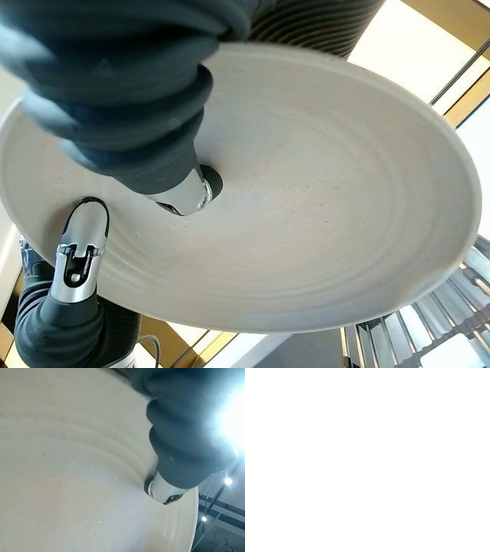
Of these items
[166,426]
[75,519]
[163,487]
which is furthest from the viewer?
[75,519]

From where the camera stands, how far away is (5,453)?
10.3cm

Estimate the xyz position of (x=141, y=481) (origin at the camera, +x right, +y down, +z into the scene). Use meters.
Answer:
(0.017, 0.020, 0.127)

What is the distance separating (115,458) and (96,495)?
0.037m

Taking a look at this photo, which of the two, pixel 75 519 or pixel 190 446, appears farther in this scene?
pixel 75 519

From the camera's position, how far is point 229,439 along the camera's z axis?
6.0 cm

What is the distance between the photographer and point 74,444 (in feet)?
0.374

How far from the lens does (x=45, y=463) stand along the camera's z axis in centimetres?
11.5

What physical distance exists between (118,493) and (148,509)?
0.109 feet

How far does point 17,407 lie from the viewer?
96mm

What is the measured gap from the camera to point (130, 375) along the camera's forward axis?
72 millimetres

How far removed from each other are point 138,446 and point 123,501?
0.053 meters

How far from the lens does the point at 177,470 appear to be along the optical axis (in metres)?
0.075

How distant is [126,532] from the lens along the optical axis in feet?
0.432

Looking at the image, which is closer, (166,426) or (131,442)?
(166,426)

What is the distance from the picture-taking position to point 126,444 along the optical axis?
0.115 metres

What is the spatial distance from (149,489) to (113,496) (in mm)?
36

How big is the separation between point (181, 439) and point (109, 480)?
78 mm

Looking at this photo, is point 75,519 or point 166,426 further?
point 75,519

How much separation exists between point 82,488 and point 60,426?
2.04 inches

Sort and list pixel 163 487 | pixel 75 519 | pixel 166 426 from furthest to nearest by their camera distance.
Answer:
pixel 75 519, pixel 163 487, pixel 166 426

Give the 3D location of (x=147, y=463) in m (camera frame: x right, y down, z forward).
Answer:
(0.021, 0.004, 0.120)

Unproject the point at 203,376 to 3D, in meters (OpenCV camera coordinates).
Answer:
(0.026, -0.027, 0.048)
